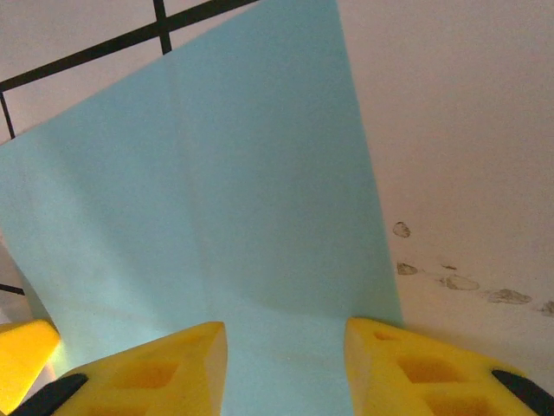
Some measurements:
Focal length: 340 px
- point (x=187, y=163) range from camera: 10.6 cm
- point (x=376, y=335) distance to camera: 7.9 cm
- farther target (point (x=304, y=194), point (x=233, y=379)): Point (x=233, y=379)
